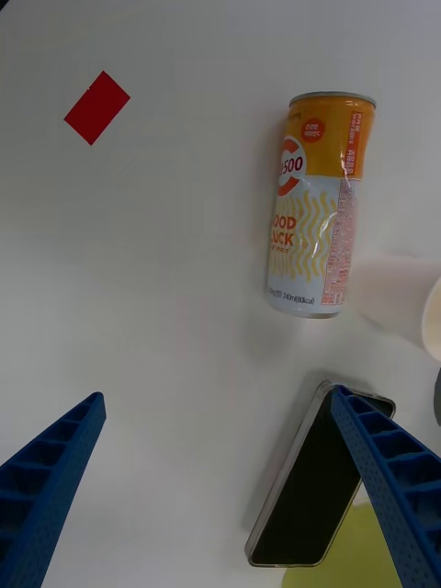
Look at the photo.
1. To grasp the can @ (318, 207), what opening width is needed?
5.0cm
2. Roughly how long would you say the can @ (318, 207) is?
13.1cm
3. How far is the can @ (318, 207) from me, looking through this camera?
21.4cm
